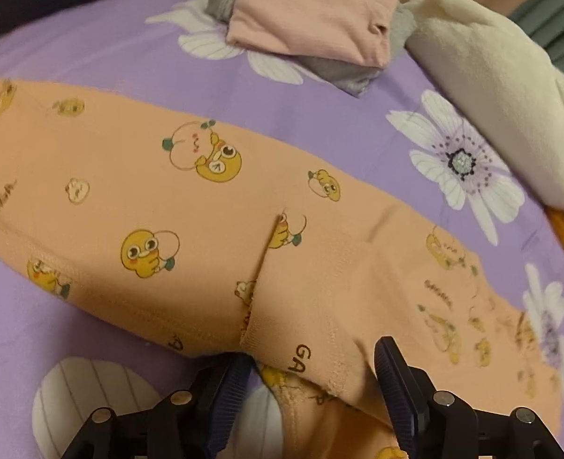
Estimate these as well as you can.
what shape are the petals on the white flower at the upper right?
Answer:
they're long and narrow with rounded ends.
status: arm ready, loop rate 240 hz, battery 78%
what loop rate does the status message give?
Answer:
the loop rate is 240 hz.
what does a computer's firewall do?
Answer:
filters network traffic
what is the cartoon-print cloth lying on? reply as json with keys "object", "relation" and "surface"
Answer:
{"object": "cartoon-print cloth", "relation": "on", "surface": "purple floral bedcover"}
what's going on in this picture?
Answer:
a robot's black gripper is at a peach-coloured piece of clothing with cartoon prints, spread out on a purple floral bedcover with other fabric items behind it.
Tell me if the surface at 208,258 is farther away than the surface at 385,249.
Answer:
No
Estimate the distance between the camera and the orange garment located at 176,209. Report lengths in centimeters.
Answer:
About 12.3 cm
